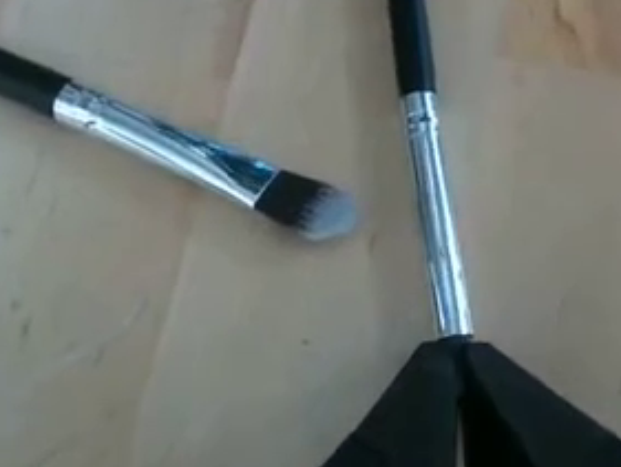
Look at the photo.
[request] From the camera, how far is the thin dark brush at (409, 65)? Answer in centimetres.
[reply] ~12.3 cm
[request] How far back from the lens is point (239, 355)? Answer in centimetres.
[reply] ~11.6 cm
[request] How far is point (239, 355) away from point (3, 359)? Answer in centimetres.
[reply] ~3.9 cm
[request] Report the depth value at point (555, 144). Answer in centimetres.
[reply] ~11.7 cm
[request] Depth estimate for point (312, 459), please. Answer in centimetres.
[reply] ~11.0 cm
